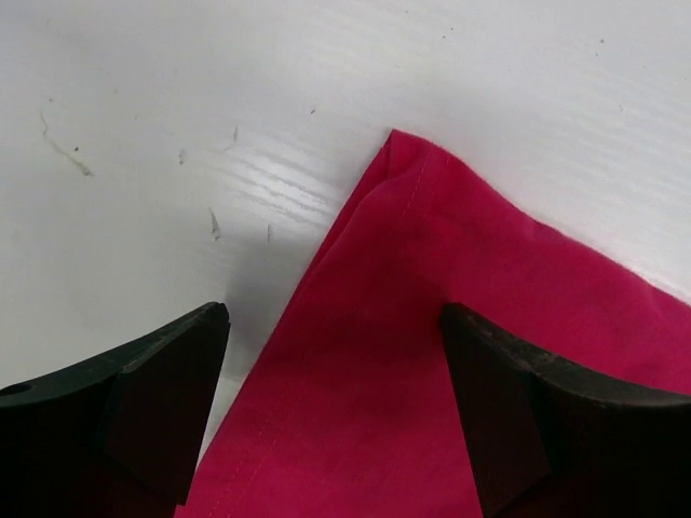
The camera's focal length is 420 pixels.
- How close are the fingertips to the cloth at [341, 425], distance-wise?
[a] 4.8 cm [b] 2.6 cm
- [a]
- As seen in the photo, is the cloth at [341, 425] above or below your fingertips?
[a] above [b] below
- [b]
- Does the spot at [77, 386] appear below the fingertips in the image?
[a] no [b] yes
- [b]
